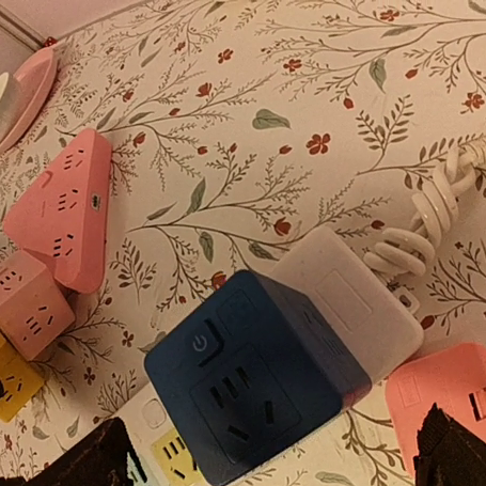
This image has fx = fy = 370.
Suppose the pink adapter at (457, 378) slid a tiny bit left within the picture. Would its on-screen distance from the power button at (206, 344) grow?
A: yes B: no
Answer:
B
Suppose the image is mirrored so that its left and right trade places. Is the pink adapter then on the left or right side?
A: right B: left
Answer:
B
